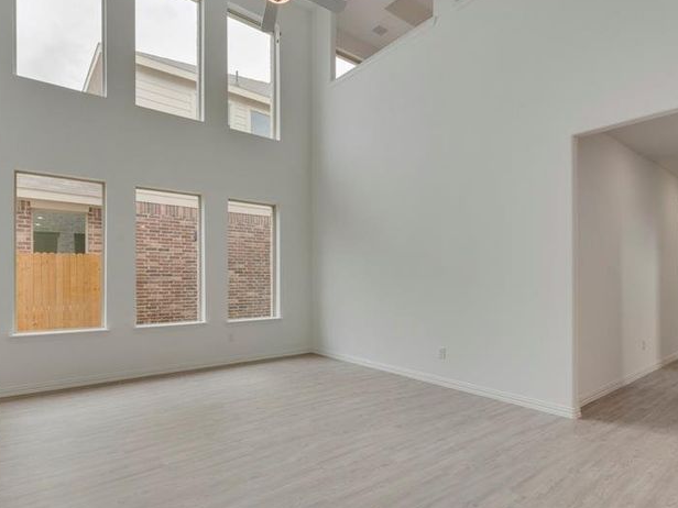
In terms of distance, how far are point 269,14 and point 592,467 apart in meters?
4.18

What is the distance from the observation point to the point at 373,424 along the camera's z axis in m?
3.31

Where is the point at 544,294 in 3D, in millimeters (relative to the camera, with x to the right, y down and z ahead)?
(1804, 373, 3864)

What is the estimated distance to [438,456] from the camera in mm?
2756

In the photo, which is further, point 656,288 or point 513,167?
point 656,288

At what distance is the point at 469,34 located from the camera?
4577 mm

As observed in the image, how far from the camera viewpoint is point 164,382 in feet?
14.7

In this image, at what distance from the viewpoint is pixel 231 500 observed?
2107mm

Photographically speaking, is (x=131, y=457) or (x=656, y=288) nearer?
(x=131, y=457)

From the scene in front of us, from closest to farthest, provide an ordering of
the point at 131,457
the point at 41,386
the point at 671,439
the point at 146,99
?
1. the point at 131,457
2. the point at 671,439
3. the point at 41,386
4. the point at 146,99

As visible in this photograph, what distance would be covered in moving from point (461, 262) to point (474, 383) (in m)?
1.25

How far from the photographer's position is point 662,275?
5.72 meters

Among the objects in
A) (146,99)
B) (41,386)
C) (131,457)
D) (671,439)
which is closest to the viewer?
(131,457)

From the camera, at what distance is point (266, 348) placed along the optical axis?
5.85 metres

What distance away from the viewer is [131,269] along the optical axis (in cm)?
469

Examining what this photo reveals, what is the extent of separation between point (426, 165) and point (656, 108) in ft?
6.85

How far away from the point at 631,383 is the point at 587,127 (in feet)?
9.74

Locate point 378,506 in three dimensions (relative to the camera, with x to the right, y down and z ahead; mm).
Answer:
(196, 1322, 2111)

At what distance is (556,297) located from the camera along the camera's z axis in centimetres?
378

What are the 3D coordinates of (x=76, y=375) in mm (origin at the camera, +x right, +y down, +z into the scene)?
(-2893, 1339, 4238)

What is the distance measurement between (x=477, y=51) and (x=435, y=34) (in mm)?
650

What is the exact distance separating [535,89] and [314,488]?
379 centimetres

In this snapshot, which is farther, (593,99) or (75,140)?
(75,140)
